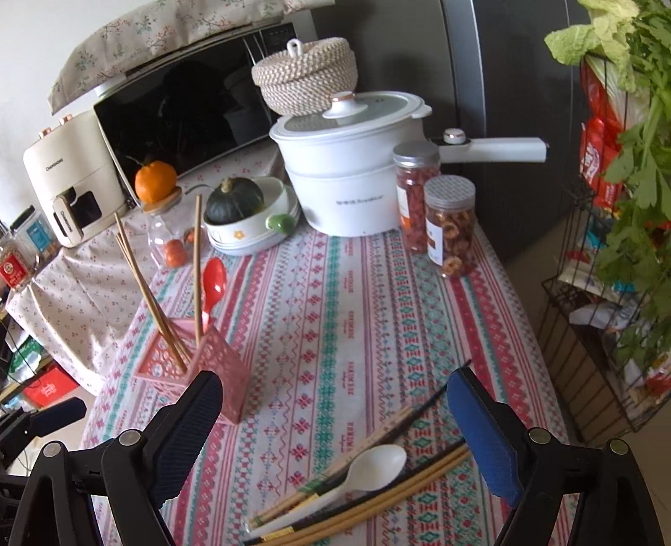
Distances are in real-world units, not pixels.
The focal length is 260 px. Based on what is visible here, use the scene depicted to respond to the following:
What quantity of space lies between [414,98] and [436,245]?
9.68 inches

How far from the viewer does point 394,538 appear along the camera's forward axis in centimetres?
18.9

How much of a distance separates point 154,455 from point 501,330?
0.342 metres

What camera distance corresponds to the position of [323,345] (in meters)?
0.361

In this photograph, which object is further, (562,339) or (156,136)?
(156,136)

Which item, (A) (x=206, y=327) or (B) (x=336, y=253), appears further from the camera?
(B) (x=336, y=253)

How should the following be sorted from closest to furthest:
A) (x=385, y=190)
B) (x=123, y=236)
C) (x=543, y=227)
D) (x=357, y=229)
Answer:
(x=123, y=236) → (x=385, y=190) → (x=357, y=229) → (x=543, y=227)

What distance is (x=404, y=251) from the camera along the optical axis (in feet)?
1.469

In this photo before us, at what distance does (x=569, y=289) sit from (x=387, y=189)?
342 mm

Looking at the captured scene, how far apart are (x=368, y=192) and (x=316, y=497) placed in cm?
37.2

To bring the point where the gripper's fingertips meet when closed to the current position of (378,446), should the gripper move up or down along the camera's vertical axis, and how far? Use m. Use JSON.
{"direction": "down", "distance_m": 0.106}

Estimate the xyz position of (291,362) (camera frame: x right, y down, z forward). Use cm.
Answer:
(-5.3, 9.4, 35.3)

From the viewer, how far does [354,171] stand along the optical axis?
0.392 m

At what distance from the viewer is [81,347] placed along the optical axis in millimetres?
611

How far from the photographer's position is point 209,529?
0.703ft

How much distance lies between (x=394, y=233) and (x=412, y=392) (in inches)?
10.48

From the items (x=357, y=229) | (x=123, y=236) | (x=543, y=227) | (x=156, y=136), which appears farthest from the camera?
(x=543, y=227)

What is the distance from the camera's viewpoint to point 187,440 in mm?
79

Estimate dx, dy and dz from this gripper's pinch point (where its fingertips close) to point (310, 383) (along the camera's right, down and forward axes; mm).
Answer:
(-30, 75, 198)

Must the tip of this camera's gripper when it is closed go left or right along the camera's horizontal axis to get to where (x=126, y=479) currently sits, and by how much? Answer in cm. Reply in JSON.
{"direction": "left", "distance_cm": 5.3}

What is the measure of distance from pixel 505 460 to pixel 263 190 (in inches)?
21.30

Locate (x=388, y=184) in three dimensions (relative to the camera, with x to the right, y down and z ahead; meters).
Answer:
(0.071, -0.135, 0.408)

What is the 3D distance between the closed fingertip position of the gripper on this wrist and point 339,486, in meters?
0.179

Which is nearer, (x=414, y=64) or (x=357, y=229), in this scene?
(x=357, y=229)

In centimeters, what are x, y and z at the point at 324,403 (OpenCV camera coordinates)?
(-1.3, 12.6, 30.6)

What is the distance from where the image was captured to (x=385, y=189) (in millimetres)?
413

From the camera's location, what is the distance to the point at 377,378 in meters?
0.314
